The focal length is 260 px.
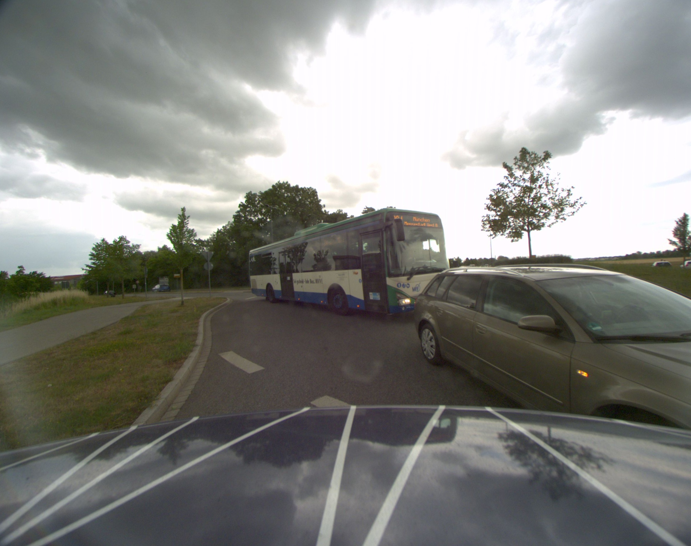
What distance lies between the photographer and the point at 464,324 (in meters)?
2.93

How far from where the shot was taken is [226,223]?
63446mm

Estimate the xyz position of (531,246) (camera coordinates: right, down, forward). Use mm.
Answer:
(12337, -1729, 16998)

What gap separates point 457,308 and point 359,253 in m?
3.77

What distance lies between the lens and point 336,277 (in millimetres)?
8272

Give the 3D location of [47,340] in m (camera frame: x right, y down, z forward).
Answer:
(-8.63, 1.95, 7.90)

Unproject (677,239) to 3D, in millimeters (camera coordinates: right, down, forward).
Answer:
(31755, -3188, 24063)

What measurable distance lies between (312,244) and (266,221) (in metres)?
36.8

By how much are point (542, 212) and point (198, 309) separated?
21368 millimetres

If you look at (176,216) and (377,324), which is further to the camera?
(176,216)

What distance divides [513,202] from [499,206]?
1293mm

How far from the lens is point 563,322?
2.84 metres

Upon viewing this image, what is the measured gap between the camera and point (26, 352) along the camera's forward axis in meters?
6.50

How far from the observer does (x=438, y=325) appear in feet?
11.2

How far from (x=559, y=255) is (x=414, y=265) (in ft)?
42.1

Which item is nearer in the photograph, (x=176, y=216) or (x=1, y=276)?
(x=176, y=216)

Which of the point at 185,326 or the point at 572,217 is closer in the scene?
the point at 185,326

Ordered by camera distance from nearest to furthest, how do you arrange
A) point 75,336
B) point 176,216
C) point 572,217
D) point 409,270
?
point 409,270 < point 75,336 < point 176,216 < point 572,217

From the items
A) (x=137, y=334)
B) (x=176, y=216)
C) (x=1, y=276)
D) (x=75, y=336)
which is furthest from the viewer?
(x=1, y=276)

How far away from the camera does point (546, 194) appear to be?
15.1 metres

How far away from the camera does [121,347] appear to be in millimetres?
6237

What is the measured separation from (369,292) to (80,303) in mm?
22610

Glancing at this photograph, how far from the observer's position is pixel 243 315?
1064 centimetres
